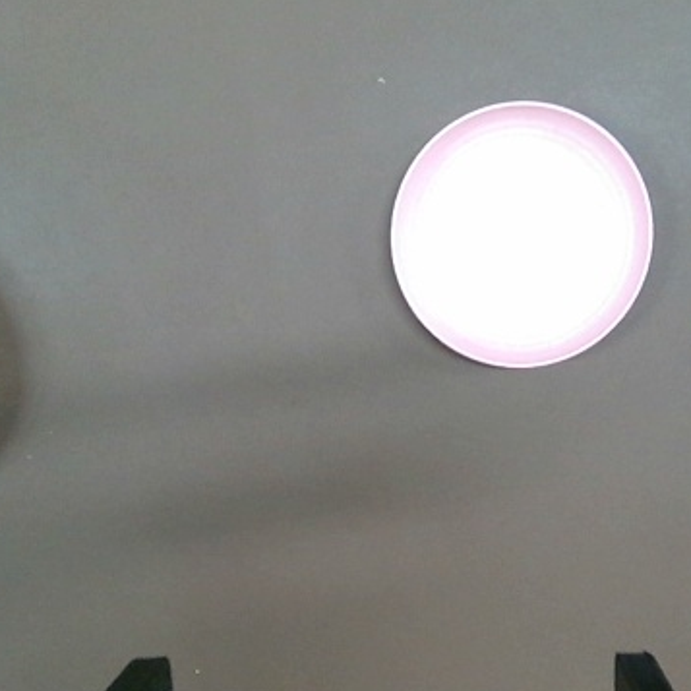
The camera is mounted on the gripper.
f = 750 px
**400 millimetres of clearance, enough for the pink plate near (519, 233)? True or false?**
True.

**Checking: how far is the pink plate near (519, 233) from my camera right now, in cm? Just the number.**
57.5

